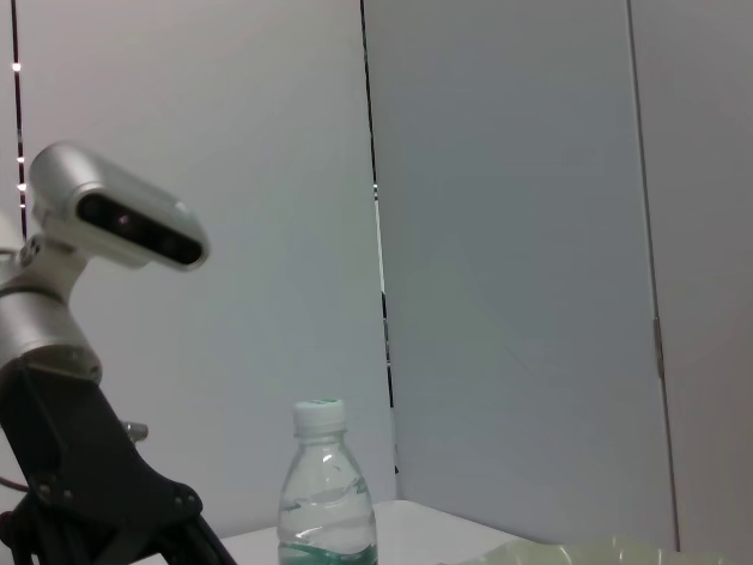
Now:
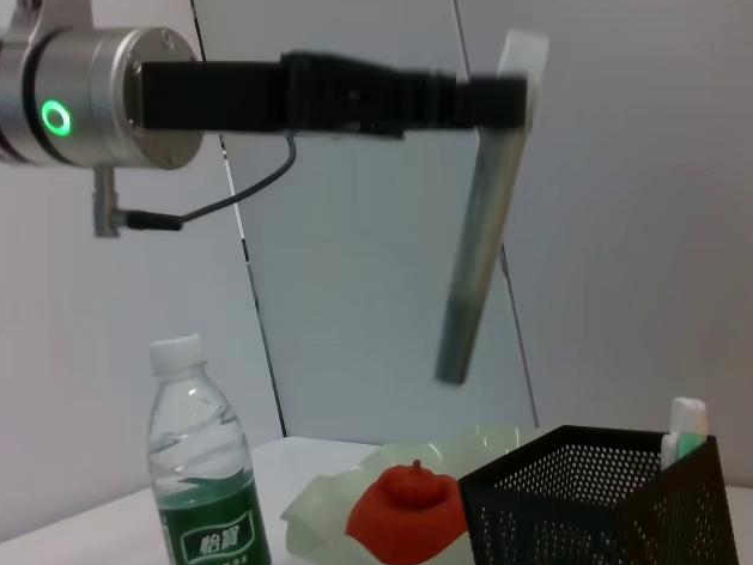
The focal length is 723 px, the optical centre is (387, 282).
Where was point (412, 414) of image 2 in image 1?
[538, 504]
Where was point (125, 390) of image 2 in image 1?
[255, 430]
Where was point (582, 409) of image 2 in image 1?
[734, 537]
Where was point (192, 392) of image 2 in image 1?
[327, 458]
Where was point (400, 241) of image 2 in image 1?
[546, 321]
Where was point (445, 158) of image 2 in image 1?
[606, 244]
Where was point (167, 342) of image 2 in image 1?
[311, 406]
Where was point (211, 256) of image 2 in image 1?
[352, 309]
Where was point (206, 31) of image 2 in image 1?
[376, 94]
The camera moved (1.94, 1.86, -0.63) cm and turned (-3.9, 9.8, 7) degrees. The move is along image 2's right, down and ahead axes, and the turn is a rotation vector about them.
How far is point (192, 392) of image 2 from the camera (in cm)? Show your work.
Same point in image 1: (327, 458)
Lens distortion: small
With the camera's turn undone = (327, 458) rotated by (3.9, -9.8, -7) degrees = (221, 424)
Disparity in y = 424 - 392 = 32 px
Pixels from centre = 424 - 282 = 142 px
Depth = (focal length · move down - pixels from centre · move ahead) / disparity = (723 · 1.86 - 142 · (-0.63)) / 32 = (1344.78 - (-89.46)) / 32 = 1434.24 / 32 = 44.8 cm
